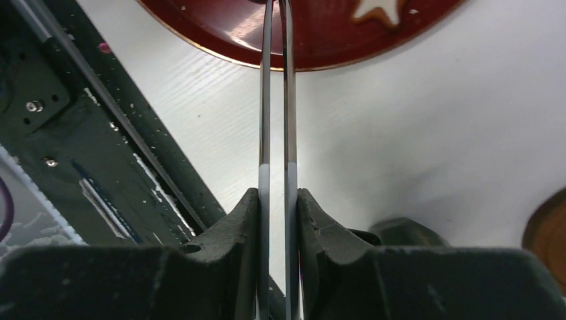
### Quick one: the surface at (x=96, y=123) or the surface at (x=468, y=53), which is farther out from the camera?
The surface at (x=96, y=123).

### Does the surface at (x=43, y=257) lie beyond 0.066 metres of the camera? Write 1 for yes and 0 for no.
0

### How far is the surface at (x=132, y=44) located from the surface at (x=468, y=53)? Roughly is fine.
Roughly 0.26 metres.

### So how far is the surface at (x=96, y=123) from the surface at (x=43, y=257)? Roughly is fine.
Roughly 0.27 metres.

